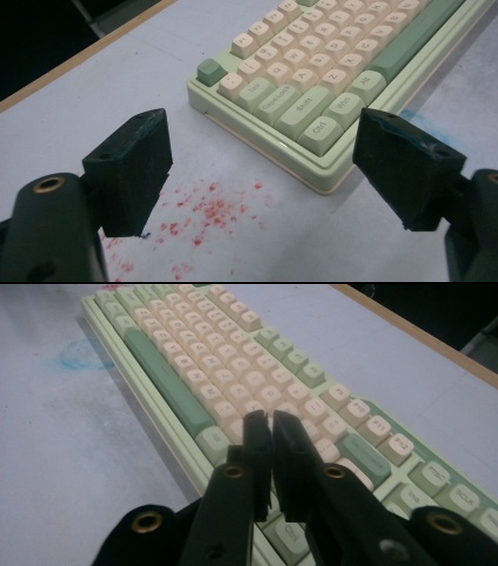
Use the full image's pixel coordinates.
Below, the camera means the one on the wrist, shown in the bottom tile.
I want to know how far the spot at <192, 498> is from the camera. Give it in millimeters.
about 163 millimeters
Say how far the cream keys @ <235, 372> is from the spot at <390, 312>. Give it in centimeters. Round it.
about 40 centimeters
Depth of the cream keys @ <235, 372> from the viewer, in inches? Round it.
about 8 inches
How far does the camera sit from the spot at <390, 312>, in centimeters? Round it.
about 46 centimeters
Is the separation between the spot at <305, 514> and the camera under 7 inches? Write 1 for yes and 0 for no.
1
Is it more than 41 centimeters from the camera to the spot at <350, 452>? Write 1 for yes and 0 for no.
0
